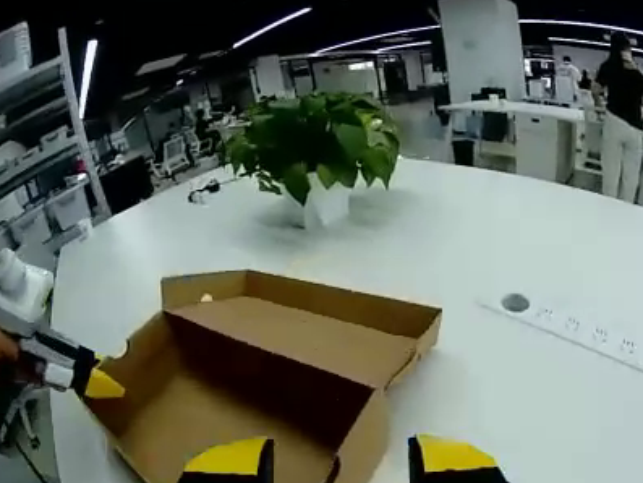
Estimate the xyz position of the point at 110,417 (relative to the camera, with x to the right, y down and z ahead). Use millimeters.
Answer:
(-242, 185, 292)

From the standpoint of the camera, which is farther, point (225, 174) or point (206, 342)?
point (225, 174)

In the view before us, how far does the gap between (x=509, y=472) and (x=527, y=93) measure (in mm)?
5615

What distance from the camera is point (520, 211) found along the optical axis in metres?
0.64

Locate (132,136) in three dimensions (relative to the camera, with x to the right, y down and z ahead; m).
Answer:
(-3.358, -1.966, 5.236)

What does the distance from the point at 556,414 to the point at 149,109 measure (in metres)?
6.58

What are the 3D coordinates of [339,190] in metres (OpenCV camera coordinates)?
(0.037, -0.110, 0.724)

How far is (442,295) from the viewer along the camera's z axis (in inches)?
17.58

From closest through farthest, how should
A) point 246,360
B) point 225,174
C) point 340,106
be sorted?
1. point 246,360
2. point 340,106
3. point 225,174

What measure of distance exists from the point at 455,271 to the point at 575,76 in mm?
5238

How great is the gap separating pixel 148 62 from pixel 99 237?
521.8 cm

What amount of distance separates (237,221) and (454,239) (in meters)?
0.56

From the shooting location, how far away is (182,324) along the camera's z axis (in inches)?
14.42

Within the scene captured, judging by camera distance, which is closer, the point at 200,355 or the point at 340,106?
the point at 200,355

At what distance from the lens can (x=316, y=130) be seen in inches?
23.86

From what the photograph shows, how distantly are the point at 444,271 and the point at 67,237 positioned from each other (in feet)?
7.17

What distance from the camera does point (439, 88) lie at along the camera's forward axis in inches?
206.06

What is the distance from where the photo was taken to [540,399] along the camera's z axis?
26.0 centimetres

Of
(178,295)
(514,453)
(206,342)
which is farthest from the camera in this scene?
(178,295)

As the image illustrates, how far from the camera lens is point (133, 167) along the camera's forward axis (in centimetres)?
255.7

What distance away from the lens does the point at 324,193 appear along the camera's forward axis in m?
0.70

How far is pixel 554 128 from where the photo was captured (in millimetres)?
2254

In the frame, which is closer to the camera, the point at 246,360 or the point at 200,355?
the point at 246,360
